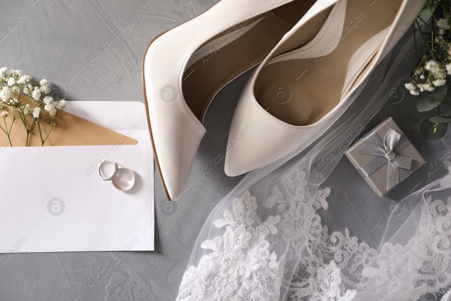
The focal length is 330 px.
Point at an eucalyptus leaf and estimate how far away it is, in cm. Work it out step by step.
Pixel: (431, 99)
Endpoints: (417, 108), (447, 88)
Size in pixels = sqrt((447 - 417)**2 + (108 - 88)**2) = 36 px
True size ~ 3.0 cm
Distance from the camera = focal length * true size / size in pixels = 330 * 3.0 / 36 = 27.5 cm
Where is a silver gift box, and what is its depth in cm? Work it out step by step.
Pixel: (384, 156)
Endpoints: (353, 164), (416, 148)
Size in pixels = sqrt((416 - 353)**2 + (164 - 148)**2) = 65 px
True size ~ 6.0 cm
Distance from the camera = focal length * true size / size in pixels = 330 * 6.0 / 65 = 30.5 cm
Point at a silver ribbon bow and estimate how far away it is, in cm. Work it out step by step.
Pixel: (386, 156)
Endpoints: (371, 131), (401, 180)
Size in pixels = sqrt((401 - 371)**2 + (180 - 131)**2) = 57 px
True size ~ 5.3 cm
Distance from the camera = focal length * true size / size in pixels = 330 * 5.3 / 57 = 30.7 cm
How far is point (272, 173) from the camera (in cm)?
31.7
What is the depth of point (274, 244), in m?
0.307
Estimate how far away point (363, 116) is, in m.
0.311
